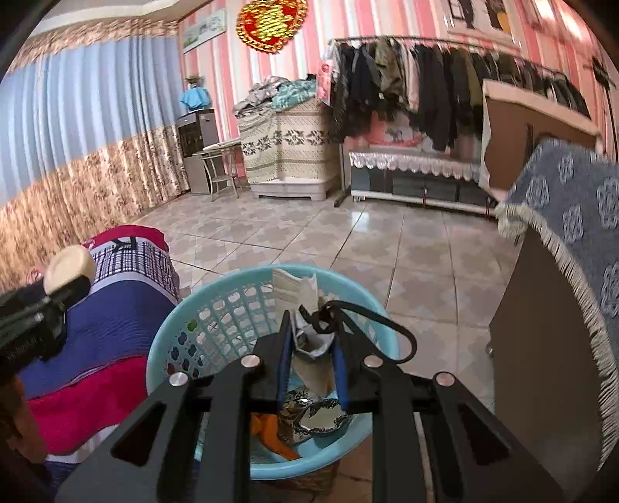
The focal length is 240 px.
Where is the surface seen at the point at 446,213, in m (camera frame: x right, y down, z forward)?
(1.041, -0.312, 1.591)

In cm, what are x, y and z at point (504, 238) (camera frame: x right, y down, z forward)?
(131.4, -10.4, 121.7)

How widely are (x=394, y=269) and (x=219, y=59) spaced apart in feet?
9.364

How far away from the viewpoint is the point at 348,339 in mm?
88

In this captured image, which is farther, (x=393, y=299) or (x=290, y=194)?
(x=290, y=194)

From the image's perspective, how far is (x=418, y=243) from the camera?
4.161ft

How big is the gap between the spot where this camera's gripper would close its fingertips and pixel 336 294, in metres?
0.155

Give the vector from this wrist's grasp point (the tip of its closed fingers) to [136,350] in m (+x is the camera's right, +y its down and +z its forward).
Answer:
(-0.195, 0.071, 0.069)

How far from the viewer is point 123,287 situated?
286 mm

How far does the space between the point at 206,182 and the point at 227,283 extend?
103.96 inches

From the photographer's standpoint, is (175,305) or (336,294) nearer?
(336,294)

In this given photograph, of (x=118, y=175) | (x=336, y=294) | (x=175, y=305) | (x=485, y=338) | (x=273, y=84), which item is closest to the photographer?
(x=336, y=294)

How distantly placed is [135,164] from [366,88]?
2465mm

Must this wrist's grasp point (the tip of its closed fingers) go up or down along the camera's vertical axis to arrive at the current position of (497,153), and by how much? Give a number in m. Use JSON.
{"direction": "up", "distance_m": 0.638}

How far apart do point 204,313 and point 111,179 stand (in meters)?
2.659

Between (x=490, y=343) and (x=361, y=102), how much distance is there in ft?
4.986

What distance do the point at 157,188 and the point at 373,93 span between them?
251.9 centimetres

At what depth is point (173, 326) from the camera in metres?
0.236

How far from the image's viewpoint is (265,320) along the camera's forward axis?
332 millimetres

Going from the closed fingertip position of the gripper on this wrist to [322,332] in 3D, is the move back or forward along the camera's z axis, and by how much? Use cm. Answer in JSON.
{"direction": "back", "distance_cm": 2.4}

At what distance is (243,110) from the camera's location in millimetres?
1687

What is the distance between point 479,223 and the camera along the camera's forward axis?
1409 millimetres

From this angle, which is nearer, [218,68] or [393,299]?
[393,299]

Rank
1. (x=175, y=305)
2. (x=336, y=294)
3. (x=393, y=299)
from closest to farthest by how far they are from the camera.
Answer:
1. (x=336, y=294)
2. (x=175, y=305)
3. (x=393, y=299)

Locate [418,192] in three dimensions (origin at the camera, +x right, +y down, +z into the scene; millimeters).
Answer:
(812, -467, 1620)

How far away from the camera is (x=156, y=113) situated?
2.011 meters

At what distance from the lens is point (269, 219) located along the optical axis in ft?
5.632
